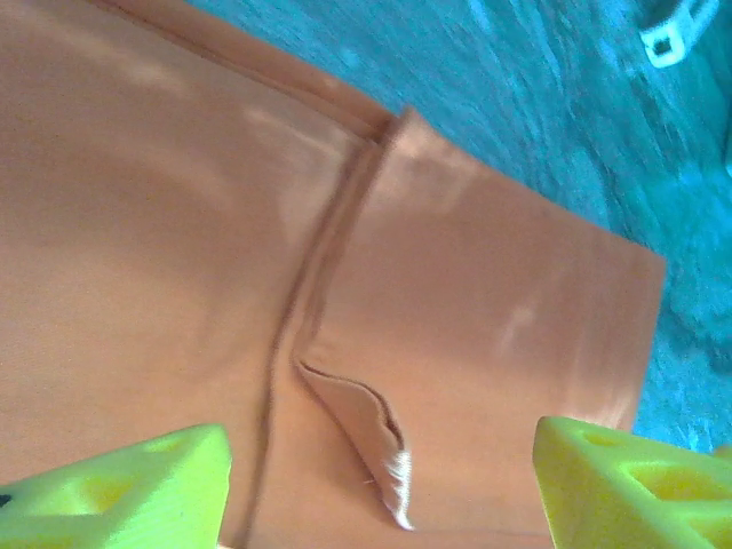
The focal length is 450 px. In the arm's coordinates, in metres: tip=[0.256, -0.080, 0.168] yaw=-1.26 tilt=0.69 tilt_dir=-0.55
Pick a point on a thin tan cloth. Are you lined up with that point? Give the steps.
Thin tan cloth: pixel (272, 268)
Spot straight below the gripper: (218, 342)
Gap right in the picture ≈ 0.026 m
Gap up in the picture ≈ 0.036 m
Picture right, in the arm's axes = (cos(yaw), sin(yaw)) = (cos(-1.26), sin(-1.26)) = (0.306, -0.952)
Picture up, in the arm's axes = (-sin(yaw), cos(yaw)) = (0.952, 0.306)
Move = gap right * picture right + gap up * picture up = 0.026 * (0.306, -0.952) + 0.036 * (0.952, 0.306) = (0.042, -0.014) m
New position = tip + move = (0.256, -0.080) + (0.042, -0.014) = (0.298, -0.094) m
Length of the move = sqrt(0.042^2 + (-0.014)^2) = 0.044 m
Lined up (within 0.02 m)? 0.044 >= 0.02, so no
